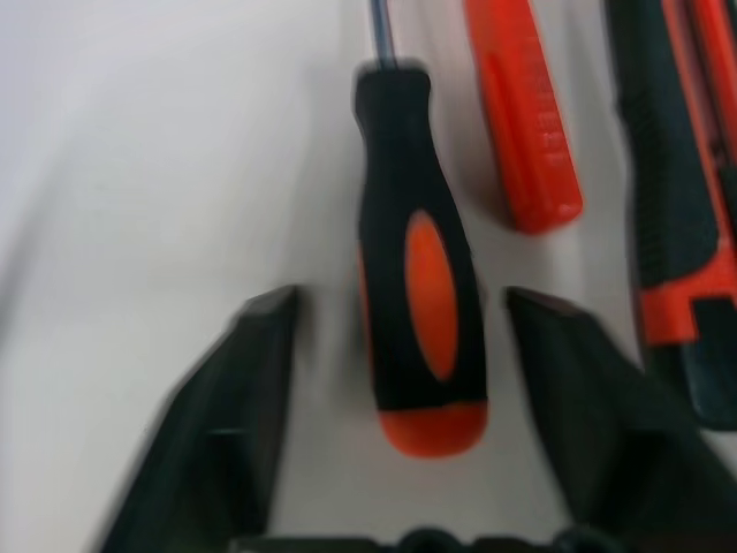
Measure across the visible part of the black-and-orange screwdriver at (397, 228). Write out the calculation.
Real span ≈ 2.2 cm
Edges: (358, 234), (461, 221)
Span in pixels = √((461 - 358)² + (234 - 221)²) = 104 px
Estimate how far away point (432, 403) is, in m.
0.09
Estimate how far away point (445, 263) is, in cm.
9.0
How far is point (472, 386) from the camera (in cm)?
8.8
